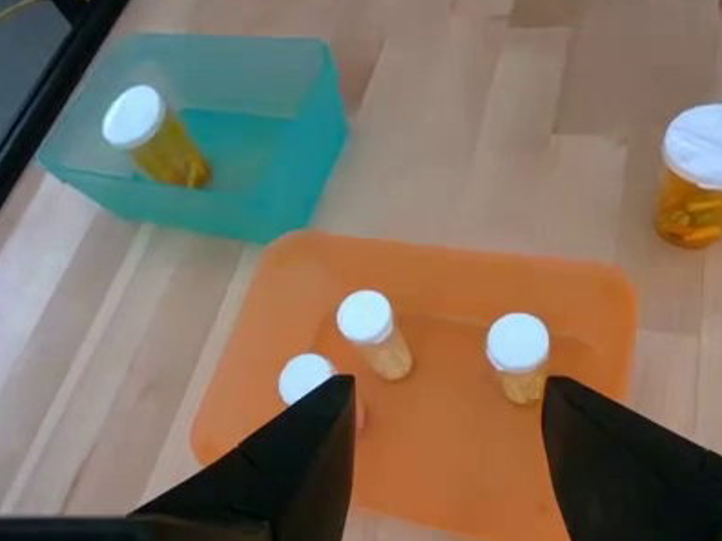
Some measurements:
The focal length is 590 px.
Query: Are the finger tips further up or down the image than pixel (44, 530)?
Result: up
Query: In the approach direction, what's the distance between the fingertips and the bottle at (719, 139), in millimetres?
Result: ~193 millimetres
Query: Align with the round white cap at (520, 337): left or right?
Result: right
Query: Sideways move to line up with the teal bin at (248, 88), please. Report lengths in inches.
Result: left 4.7 inches
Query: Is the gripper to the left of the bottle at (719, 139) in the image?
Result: yes
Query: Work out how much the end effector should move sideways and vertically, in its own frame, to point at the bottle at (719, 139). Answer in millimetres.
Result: right 144 millimetres, up 37 millimetres
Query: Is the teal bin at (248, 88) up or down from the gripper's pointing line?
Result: up
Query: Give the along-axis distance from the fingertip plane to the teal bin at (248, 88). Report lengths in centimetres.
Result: ~37.0 centimetres
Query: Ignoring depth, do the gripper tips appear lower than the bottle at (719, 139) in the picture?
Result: yes
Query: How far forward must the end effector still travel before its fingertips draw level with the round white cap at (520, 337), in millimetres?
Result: ~143 millimetres
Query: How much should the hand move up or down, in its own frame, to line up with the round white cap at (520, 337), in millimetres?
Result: down 44 millimetres
